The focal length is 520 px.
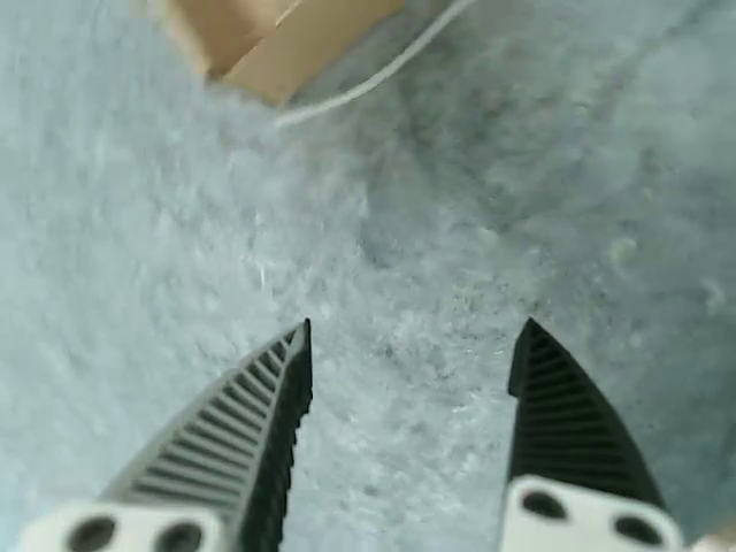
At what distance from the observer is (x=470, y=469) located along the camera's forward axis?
198 mm

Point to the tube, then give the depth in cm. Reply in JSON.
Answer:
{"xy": [380, 76], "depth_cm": 17.3}

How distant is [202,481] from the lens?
8.2 centimetres

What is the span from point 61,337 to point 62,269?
31mm

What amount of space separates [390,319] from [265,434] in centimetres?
10.4

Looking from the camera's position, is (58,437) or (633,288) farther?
(58,437)

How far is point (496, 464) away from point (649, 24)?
0.504ft

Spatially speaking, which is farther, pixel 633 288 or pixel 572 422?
pixel 633 288

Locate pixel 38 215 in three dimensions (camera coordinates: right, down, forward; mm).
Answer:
(-131, -24, 216)

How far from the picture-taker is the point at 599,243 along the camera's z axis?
171mm

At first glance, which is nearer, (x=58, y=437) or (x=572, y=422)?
(x=572, y=422)

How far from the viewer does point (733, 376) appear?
0.561 feet

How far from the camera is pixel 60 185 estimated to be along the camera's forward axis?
0.691 ft

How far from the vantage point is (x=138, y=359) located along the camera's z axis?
0.221 metres

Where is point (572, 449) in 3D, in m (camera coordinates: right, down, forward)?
(0.035, 0.029, 0.086)

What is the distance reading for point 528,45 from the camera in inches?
6.36

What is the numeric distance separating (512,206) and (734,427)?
0.345 ft

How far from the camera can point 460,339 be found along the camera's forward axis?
0.616 feet
